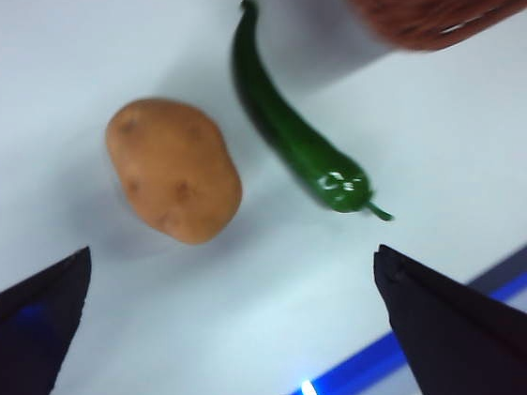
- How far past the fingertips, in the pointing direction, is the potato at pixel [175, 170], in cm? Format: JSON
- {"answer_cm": 9.0}
